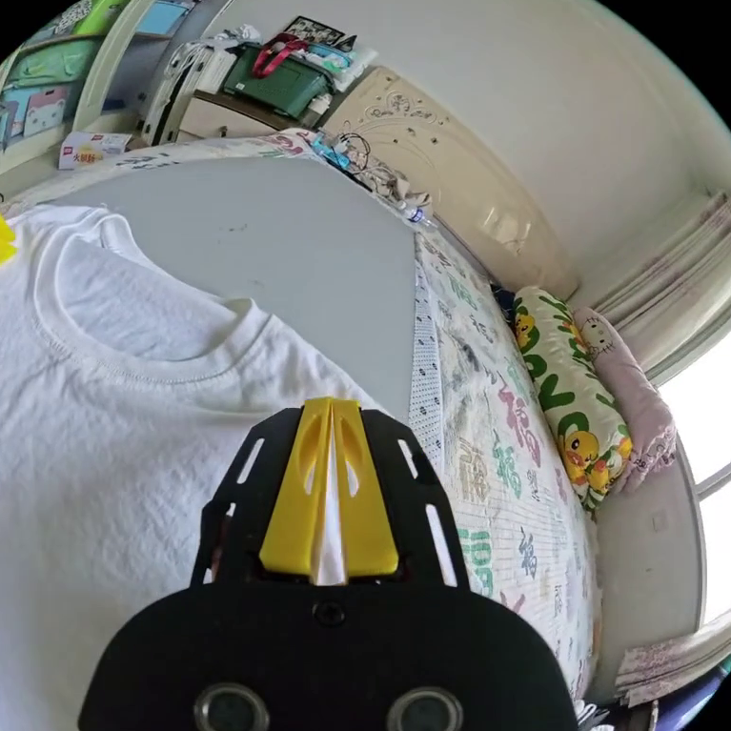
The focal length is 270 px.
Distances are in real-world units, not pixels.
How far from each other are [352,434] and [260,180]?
1.918 feet

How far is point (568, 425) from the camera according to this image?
2.871ft

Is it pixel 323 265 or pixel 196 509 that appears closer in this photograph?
pixel 196 509

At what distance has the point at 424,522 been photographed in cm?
6.4

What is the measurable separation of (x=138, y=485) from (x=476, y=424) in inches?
18.65

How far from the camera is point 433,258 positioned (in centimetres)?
102.5

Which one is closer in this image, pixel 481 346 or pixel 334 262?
pixel 334 262

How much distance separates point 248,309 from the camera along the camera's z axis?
23.1 centimetres

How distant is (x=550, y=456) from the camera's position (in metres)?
0.728

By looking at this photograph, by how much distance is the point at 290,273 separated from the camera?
0.327m

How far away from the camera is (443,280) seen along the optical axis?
0.924 m

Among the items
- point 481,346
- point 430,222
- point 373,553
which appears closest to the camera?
point 373,553

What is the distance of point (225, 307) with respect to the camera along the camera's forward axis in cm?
21.7

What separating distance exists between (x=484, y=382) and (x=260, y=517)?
59.5cm

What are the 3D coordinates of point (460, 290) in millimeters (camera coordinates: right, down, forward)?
(376, -301, 1027)

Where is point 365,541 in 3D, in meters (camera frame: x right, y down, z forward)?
(0.001, 0.044, 0.058)

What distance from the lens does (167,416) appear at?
0.460 ft

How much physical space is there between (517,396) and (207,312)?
80.9 centimetres

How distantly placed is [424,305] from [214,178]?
0.481m

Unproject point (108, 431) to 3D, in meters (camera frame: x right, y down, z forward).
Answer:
(-0.152, 0.033, 0.110)

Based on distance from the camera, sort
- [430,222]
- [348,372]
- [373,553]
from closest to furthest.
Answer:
[373,553]
[348,372]
[430,222]

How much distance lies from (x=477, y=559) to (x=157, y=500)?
1.185 ft

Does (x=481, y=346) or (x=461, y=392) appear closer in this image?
(x=461, y=392)
